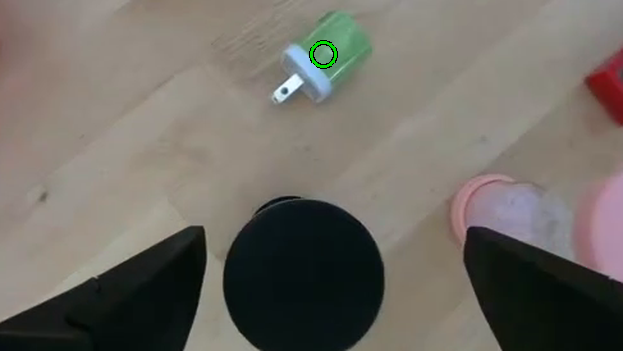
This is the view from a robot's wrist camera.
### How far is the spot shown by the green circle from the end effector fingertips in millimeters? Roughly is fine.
107 millimeters

